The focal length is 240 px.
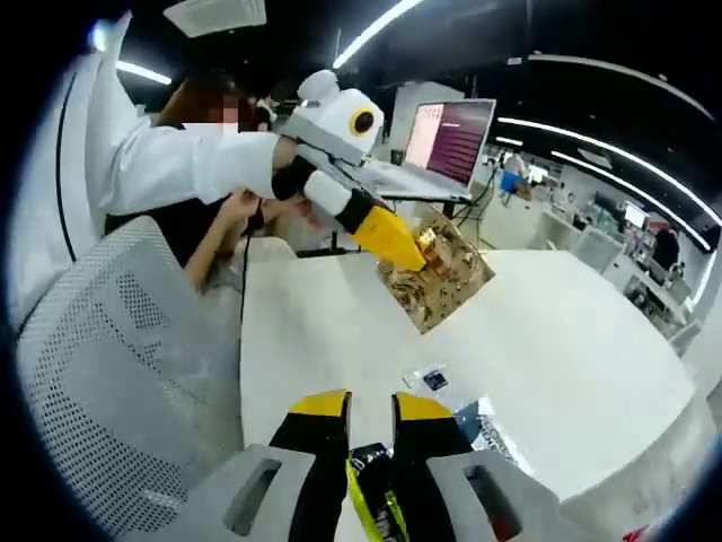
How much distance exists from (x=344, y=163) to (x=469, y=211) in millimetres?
3613

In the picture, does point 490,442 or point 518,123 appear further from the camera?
point 518,123

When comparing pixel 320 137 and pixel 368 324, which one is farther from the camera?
pixel 368 324

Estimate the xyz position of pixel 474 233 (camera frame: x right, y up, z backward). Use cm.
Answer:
(135.1, 66.9, -302.3)

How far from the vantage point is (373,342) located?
276 mm

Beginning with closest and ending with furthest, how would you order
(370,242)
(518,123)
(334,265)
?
(370,242), (334,265), (518,123)

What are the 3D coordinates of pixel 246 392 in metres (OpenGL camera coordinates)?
(-0.126, -0.107, -0.189)

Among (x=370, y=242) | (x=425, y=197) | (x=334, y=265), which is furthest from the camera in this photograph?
(x=425, y=197)

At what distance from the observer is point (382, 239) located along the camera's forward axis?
0.153 m

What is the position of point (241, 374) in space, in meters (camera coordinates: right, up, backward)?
(-0.138, -0.095, -0.205)

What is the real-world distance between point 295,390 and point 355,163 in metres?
0.231

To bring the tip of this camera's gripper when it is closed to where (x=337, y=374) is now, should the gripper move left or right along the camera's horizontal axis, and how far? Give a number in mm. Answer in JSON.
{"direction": "left", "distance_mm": 50}

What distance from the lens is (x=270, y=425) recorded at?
16.8 centimetres

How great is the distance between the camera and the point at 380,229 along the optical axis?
151 mm

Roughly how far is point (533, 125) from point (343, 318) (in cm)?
531.1

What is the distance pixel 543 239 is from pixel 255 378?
2.707m

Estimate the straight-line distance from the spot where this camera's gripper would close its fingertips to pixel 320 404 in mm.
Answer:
52

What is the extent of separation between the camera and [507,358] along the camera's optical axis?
10.80 inches

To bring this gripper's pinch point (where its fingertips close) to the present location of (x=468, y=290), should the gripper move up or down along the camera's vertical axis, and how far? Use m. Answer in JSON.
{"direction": "up", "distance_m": 0.050}

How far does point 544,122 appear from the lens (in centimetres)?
290.3

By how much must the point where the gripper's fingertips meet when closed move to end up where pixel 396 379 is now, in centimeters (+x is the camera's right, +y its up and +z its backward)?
(1.1, -4.7, -10.7)

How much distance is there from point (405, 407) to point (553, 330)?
395 mm

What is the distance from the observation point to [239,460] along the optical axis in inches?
1.89

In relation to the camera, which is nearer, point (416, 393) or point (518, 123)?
point (416, 393)

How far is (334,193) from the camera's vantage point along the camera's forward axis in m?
0.154

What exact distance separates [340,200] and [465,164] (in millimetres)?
450

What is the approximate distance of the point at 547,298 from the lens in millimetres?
428
